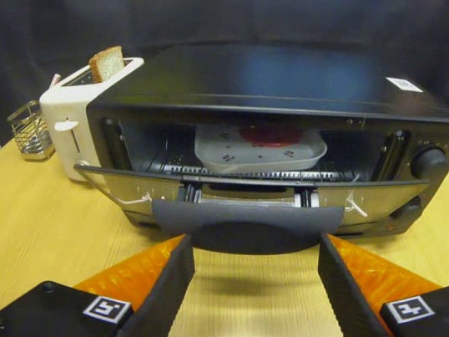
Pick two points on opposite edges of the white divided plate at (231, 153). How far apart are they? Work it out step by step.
Physical size ≈ 13.8 cm
Edge pixels: (194, 148), (323, 153)
Apparent size = √((323 - 194)² + (153 - 148)²) = 129 px
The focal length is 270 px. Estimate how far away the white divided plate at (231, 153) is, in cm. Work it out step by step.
Distance from the camera = focal length × physical size / apparent size = 270 × 13.8 / 129 = 28.9 cm
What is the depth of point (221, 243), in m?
0.147
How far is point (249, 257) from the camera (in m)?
0.261
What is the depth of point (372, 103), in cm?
20.6
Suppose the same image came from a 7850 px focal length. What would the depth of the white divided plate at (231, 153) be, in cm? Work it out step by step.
Distance from the camera = focal length × physical size / apparent size = 7850 × 13.8 / 129 = 839.8 cm
